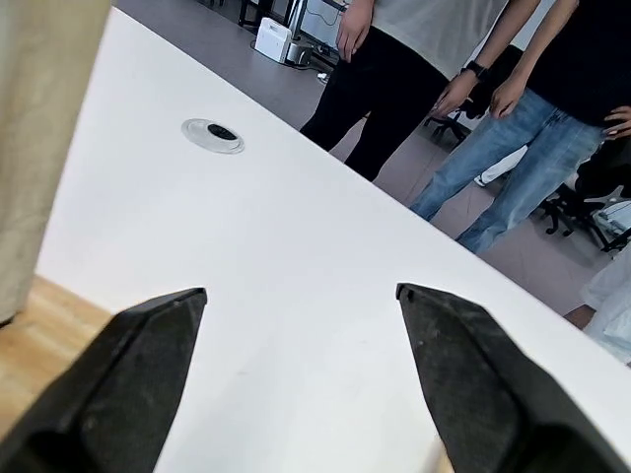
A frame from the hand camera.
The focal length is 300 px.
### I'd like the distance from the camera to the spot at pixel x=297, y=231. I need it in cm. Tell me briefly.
Around 25.8cm.

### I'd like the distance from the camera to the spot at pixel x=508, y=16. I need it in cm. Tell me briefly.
Around 79.9cm.

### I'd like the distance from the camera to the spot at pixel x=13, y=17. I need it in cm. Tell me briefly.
Around 6.8cm.

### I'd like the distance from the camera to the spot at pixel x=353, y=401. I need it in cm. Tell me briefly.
Around 17.7cm.

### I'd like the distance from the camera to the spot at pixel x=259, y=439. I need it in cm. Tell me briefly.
Around 14.5cm.

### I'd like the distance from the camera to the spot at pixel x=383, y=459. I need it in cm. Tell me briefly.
Around 16.3cm.

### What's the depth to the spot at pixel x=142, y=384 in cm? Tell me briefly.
Roughly 6.5cm from the viewpoint.

